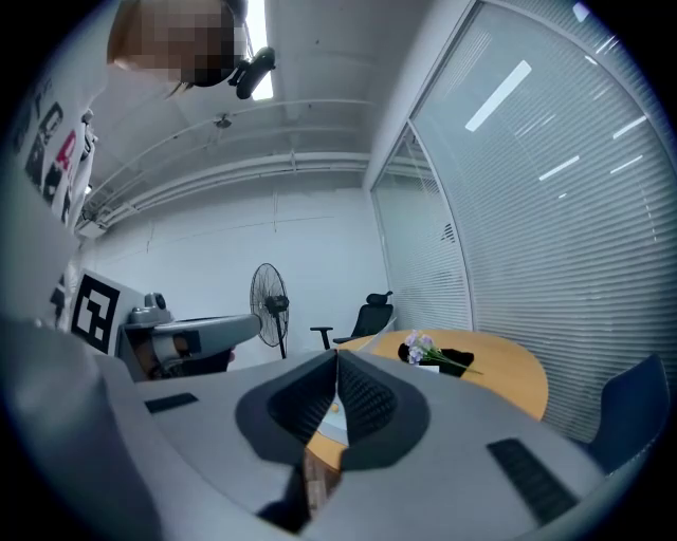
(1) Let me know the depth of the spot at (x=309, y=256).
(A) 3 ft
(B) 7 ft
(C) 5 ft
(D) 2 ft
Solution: B
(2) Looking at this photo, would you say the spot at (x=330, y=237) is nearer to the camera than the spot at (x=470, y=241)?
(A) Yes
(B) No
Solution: B
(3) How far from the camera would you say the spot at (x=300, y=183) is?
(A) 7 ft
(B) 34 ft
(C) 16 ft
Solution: A
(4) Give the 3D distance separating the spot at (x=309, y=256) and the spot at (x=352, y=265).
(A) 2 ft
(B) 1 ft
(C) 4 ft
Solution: A
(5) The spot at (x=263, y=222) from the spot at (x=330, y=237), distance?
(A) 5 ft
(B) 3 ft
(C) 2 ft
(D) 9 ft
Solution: B
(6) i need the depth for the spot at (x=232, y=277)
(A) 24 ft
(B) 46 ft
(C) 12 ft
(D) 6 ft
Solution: D
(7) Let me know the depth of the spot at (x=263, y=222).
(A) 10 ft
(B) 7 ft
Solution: B
